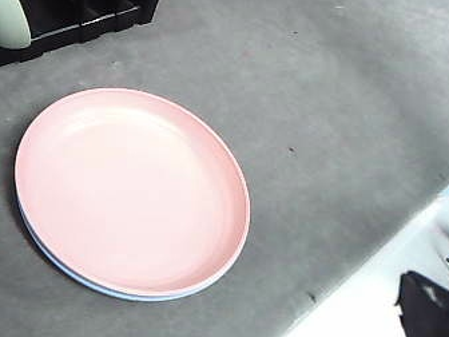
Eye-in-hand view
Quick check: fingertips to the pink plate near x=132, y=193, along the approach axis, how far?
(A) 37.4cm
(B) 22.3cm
(A)
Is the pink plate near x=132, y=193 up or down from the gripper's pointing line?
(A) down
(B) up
(A)
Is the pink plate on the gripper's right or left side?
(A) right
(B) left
(B)
